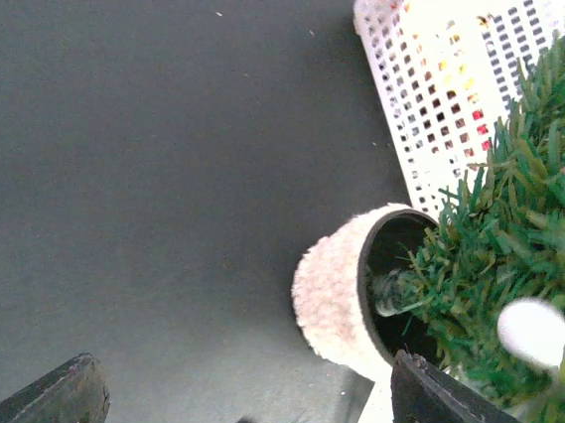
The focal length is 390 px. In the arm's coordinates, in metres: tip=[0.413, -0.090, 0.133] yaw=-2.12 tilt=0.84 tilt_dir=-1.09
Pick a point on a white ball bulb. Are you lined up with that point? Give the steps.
White ball bulb: at (530, 327)
Going straight down, the gripper lands at: (130, 356)
Offset right in the picture ~ 0.067 m
Offset up in the picture ~ 0.012 m
Picture right, in the arm's axes = (cos(yaw), sin(yaw)) = (cos(-2.12), sin(-2.12)) = (-0.522, -0.853)
Picture up, in the arm's axes = (-sin(yaw), cos(yaw)) = (0.853, -0.522)
Move = offset right * picture right + offset up * picture up = 0.067 * (-0.522, -0.853) + 0.012 * (0.853, -0.522) = (-0.025, -0.063) m
New position = tip + move = (0.413, -0.090) + (-0.025, -0.063) = (0.388, -0.153) m
Distance to move = sqrt((-0.025)**2 + (-0.063)**2) = 0.068 m
Lined up (within 0.02 m)? 0.068 >= 0.02, so no
